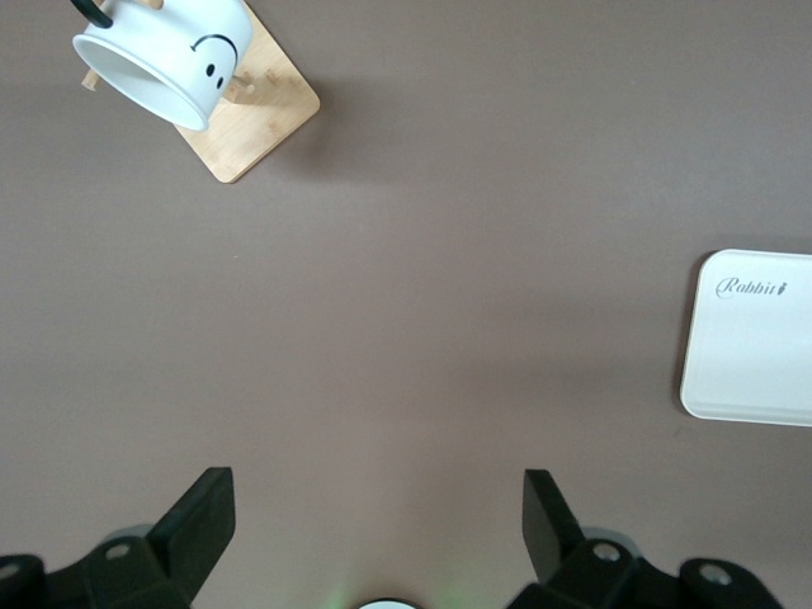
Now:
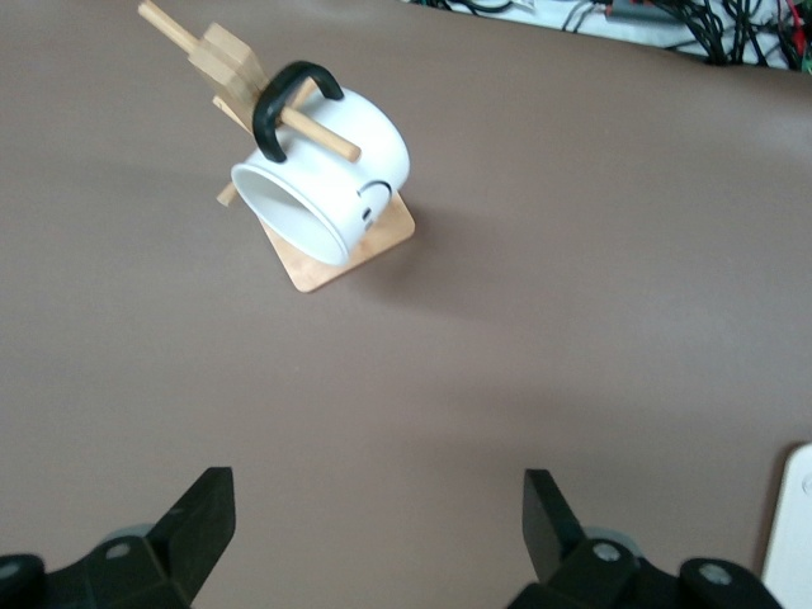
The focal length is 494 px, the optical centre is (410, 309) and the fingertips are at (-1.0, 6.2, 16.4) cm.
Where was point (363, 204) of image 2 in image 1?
[202, 60]
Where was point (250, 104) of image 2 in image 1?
out of view
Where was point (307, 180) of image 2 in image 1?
[139, 43]
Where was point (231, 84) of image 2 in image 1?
out of view
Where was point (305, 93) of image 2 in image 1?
out of view
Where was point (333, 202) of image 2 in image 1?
[173, 63]
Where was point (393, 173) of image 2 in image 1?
[228, 25]
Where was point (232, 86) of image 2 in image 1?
out of view
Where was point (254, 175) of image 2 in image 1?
[94, 47]
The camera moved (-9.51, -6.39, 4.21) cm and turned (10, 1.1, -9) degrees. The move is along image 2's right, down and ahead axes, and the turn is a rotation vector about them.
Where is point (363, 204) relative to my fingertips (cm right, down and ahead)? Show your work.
Same point in image 1: (202, 60)
Lens distortion: small
Corrected for the turn = (202, 60) rotated by (-10, -1.1, 9) degrees = (239, 131)
Parallax in x = 239 - 363 = -124 px
Pixels from centre = 239 - 410 = -171 px
Depth = (focal length × move right - pixels from centre × move ahead) / parallax = (494 × (-9.51) - (-171) × 4.21) / (-124) = (-4697.94 - (-719.91)) / (-124) = -3978.03 / (-124) = 32.1 cm
Right of the camera = (x - centre x) × depth / focal length = (363 - 410) × 32.1 / 494 = -3.1 cm
Down from the camera = (y - centre y) × depth / focal length = (204 - 309) × 32.1 / 494 = -6.8 cm
From the fingertips = (right, down, depth) - fingertips = (-3.1, -6.8, 32.1) - (-1.0, 6.2, 16.4) = (-2.1, -13.0, 15.7) cm
Between the fingers? no
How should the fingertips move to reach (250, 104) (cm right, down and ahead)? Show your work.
Same point in image 1: out of view, so can't triangulate
Depth by eye ≈ 28.5 cm
Right of the camera ≈ -9.3 cm
Down from the camera ≈ -12.0 cm
From the fingertips = (right, down, depth) - fingertips = (-9.3, -12.0, 28.5) - (-1.0, 6.2, 16.4) = (-8.3, -18.2, 12.1) cm
Between the fingers? no
